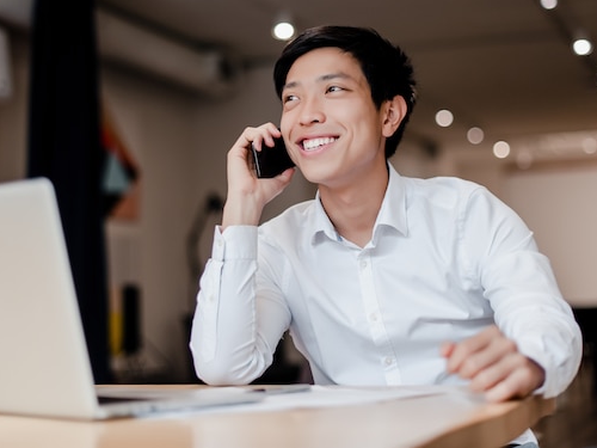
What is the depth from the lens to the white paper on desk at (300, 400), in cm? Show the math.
Edge pixels: (148, 415), (453, 392)
True size parallel to the image plane: about 39.2 cm
Size in the image = sqrt((453 - 148)^2 + (415 - 392)^2) = 306 px
Focal length: about 960 px
Distance = focal length * true size / size in the image = 960 * 39.2 / 306 = 123.0 cm
